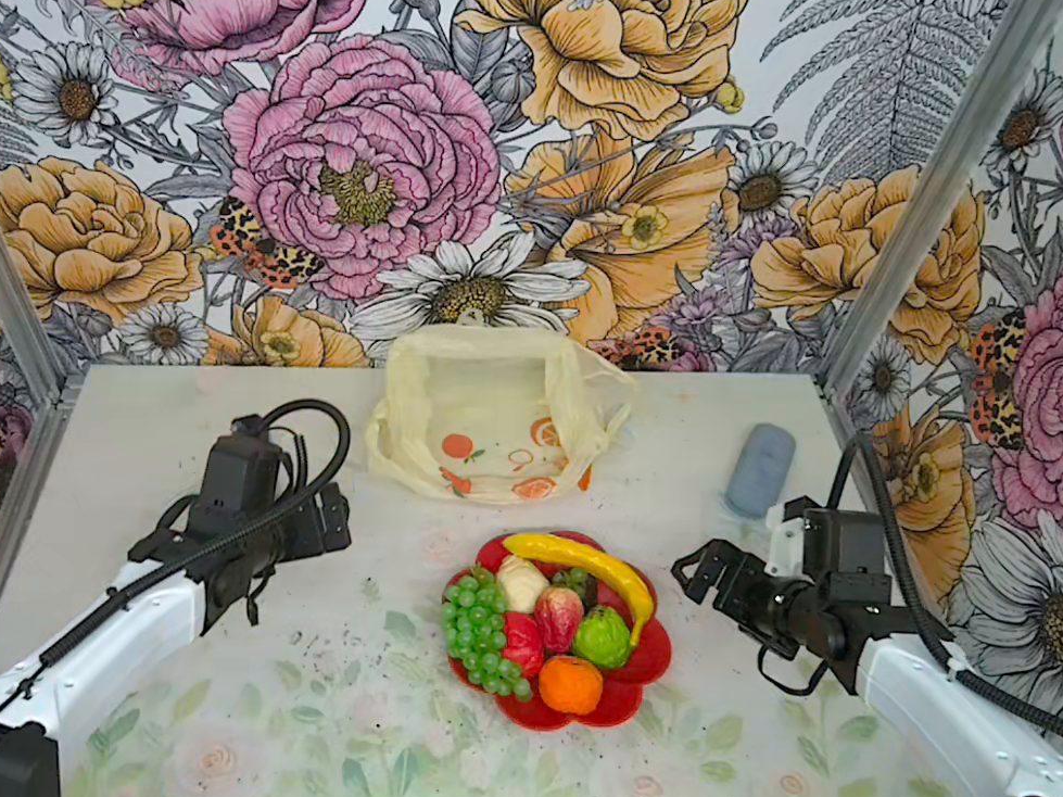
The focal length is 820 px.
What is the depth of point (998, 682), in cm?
94.9
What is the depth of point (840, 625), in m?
0.644
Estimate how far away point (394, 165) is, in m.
1.011
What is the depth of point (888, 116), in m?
0.971
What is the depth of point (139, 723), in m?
0.906
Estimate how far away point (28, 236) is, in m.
1.084
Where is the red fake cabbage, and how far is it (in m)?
(523, 644), 0.894 m
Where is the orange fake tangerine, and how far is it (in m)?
(568, 682), 0.875 m
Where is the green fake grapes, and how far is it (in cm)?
(475, 606), 88.8 cm
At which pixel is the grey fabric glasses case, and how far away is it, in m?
(763, 456), 1.111 m
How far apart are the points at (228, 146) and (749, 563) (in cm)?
75.0
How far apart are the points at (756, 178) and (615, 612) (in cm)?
56.7
